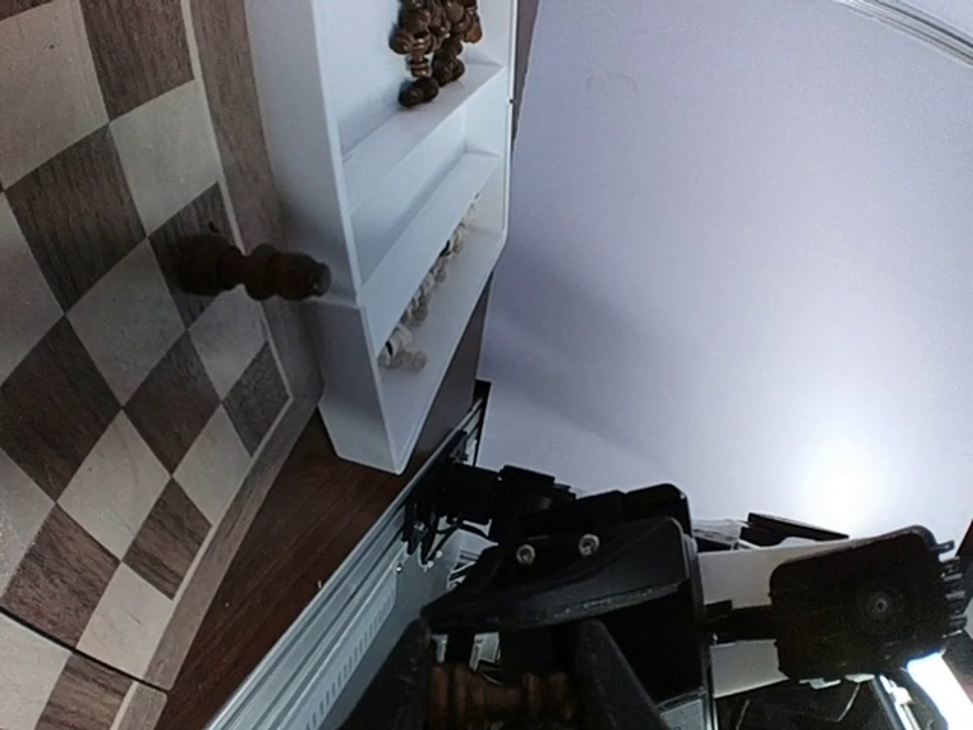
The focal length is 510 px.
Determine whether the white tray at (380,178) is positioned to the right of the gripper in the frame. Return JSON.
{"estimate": false}

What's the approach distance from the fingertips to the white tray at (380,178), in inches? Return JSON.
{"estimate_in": 6.4}

